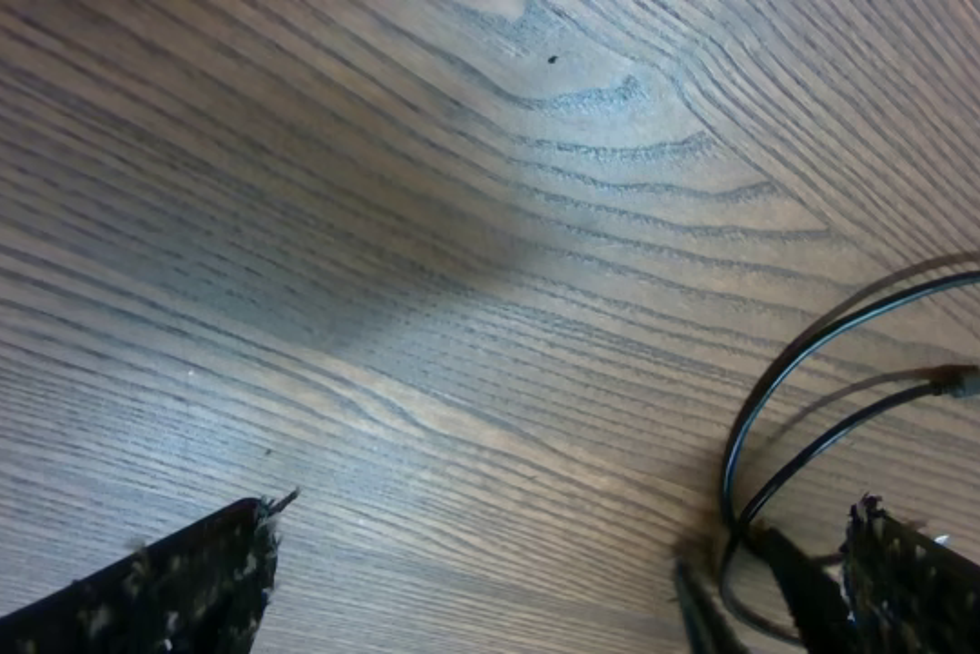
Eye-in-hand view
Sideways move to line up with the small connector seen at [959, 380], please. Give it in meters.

0.179 to the right

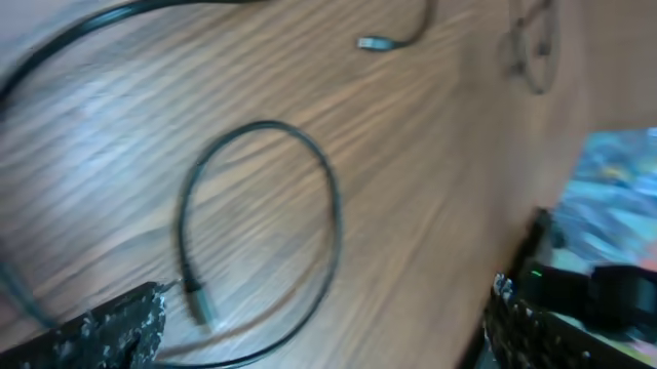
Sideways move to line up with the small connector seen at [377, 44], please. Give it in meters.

0.041 to the right

